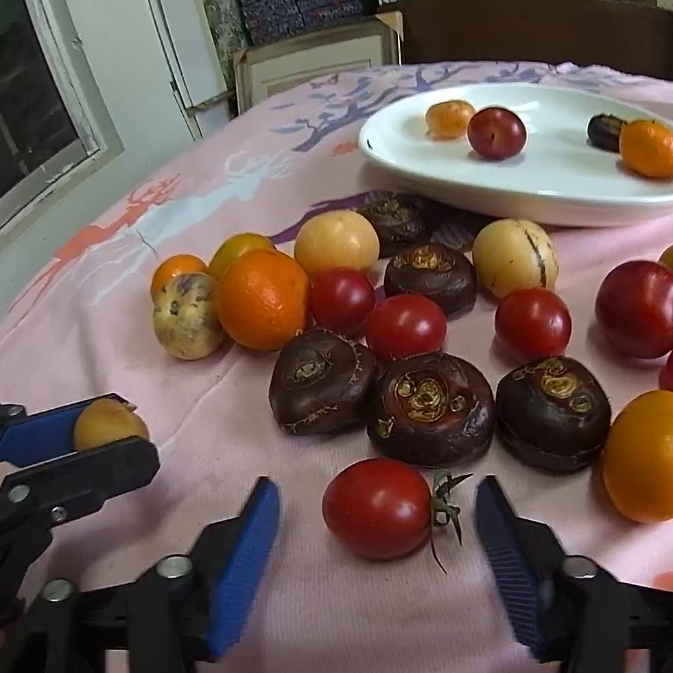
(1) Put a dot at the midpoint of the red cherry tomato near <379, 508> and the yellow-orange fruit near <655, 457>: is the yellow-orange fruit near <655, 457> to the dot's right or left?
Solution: right
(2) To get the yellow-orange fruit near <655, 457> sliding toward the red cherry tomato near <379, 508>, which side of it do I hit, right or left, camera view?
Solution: right
